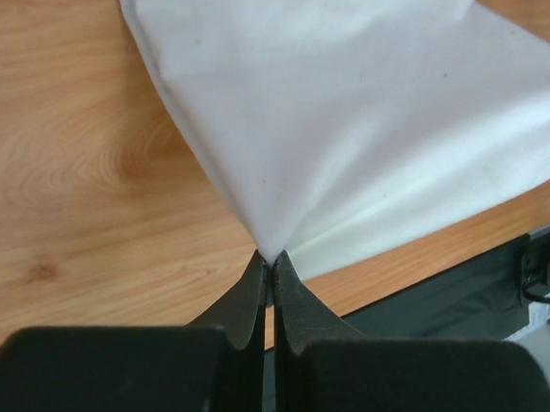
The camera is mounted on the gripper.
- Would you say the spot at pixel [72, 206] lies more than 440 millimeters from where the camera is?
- No.
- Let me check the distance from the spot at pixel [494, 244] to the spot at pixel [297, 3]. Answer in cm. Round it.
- 31 centimeters.
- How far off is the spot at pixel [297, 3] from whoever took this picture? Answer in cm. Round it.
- 22 centimeters.
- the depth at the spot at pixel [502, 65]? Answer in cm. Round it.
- 21 centimeters.
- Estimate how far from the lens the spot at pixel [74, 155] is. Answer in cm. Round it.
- 21 centimeters.
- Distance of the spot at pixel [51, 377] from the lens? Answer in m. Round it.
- 0.03 meters.
